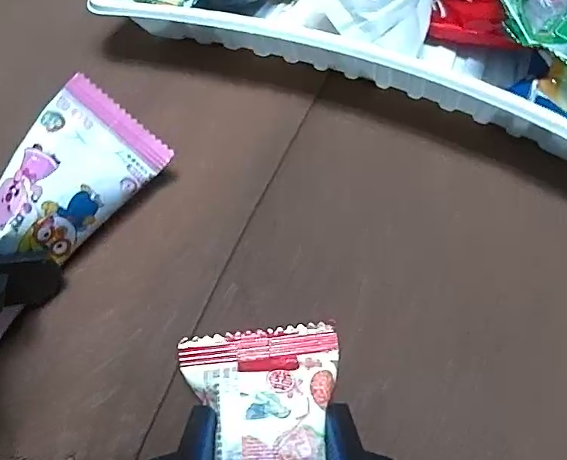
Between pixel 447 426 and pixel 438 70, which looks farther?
pixel 438 70

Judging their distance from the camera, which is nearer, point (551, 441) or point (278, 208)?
point (551, 441)

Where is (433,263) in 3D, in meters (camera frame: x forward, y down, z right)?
(0.141, 0.010, 0.047)

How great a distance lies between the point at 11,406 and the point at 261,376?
3.56 inches

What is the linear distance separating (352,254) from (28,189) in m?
0.112

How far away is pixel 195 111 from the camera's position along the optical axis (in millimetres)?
189

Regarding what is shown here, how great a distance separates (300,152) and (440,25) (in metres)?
0.098

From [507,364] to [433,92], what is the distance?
10.6 centimetres

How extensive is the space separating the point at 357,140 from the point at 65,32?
18.8 cm

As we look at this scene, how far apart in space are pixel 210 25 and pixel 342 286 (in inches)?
4.83

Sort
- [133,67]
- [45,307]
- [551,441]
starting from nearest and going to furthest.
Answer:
[551,441], [45,307], [133,67]

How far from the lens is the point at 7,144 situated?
0.191m

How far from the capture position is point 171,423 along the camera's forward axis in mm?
125

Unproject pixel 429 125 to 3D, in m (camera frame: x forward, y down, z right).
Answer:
(0.175, -0.042, 0.057)

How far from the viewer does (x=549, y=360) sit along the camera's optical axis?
4.76 inches

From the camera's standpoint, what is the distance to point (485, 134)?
0.171 metres

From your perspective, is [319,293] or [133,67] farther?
[133,67]

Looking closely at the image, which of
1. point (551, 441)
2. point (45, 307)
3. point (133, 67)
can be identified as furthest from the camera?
point (133, 67)

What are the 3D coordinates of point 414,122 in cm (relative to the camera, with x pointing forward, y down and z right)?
(17.6, -4.3, 5.2)

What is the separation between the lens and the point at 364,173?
0.537 feet

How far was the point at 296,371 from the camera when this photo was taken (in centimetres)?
11.3

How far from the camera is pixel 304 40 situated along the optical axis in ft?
0.556

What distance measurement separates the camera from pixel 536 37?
165mm
